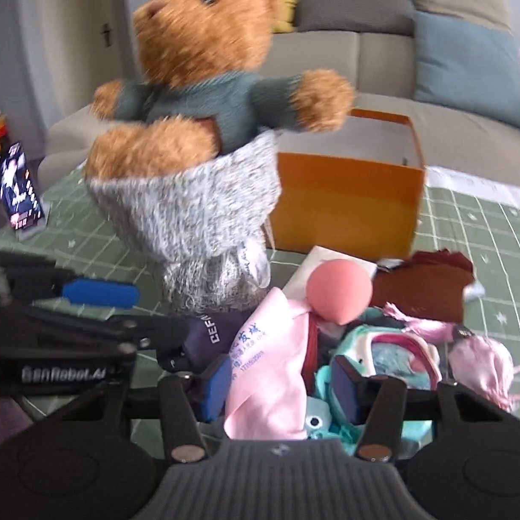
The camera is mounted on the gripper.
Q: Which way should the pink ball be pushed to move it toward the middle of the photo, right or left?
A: left
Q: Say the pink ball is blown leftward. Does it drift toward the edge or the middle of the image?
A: the middle
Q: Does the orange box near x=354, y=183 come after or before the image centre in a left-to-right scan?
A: after
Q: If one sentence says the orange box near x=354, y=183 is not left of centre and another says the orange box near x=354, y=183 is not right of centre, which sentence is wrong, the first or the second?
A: the second
